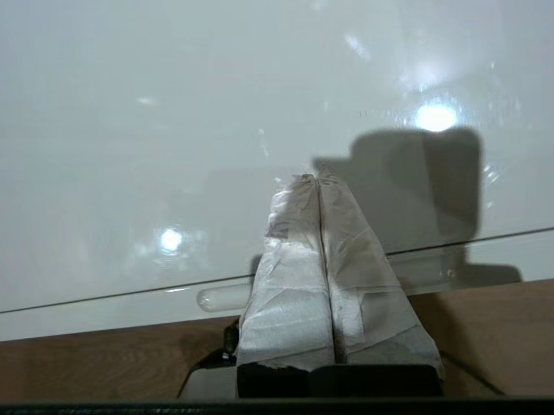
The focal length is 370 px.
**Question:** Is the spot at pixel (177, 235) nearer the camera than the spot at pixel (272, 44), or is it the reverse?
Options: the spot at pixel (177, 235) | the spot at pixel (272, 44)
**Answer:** the spot at pixel (272, 44)

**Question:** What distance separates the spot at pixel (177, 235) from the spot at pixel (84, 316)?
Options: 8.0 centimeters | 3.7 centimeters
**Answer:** 8.0 centimeters

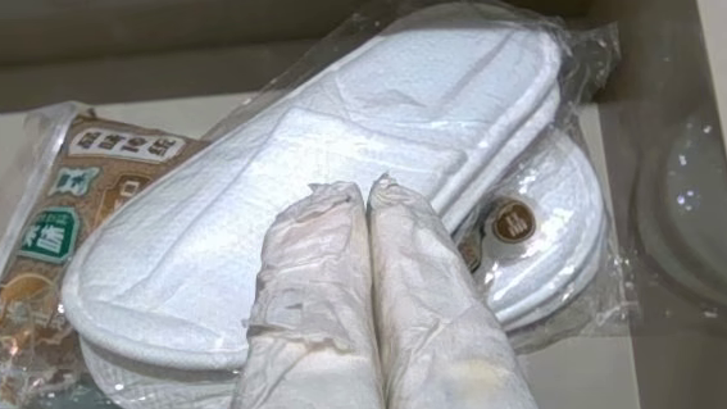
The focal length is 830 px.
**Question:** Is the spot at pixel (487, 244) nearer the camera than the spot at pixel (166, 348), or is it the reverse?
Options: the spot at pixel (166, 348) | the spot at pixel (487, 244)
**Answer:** the spot at pixel (166, 348)

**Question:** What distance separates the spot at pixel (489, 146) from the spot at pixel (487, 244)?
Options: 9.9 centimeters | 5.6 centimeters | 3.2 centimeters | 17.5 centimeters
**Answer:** 5.6 centimeters

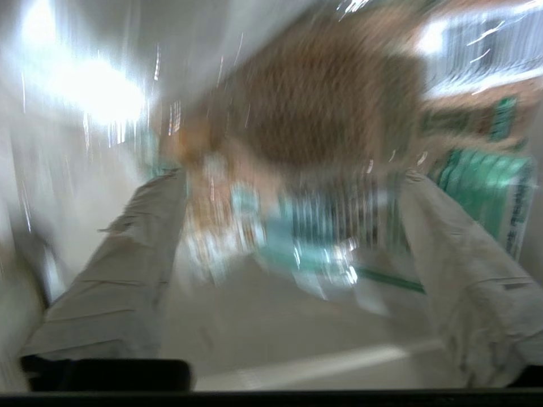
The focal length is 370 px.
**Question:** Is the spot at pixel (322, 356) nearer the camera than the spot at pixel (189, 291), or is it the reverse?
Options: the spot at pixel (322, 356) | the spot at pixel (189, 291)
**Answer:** the spot at pixel (322, 356)

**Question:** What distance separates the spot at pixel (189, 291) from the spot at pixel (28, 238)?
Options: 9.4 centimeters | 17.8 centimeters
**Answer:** 17.8 centimeters

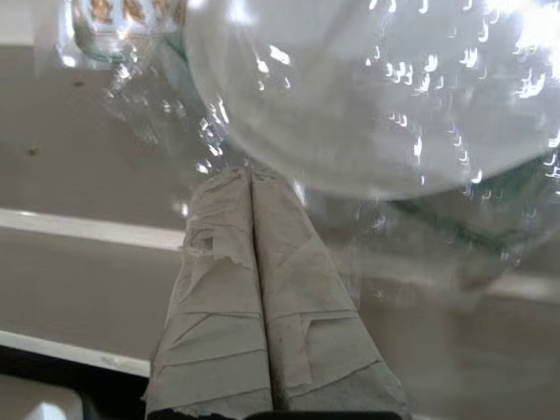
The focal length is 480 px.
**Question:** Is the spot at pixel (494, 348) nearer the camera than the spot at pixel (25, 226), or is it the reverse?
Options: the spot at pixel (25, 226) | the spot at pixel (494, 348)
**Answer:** the spot at pixel (494, 348)

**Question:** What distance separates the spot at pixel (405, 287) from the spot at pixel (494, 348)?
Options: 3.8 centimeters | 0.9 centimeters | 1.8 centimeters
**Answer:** 3.8 centimeters

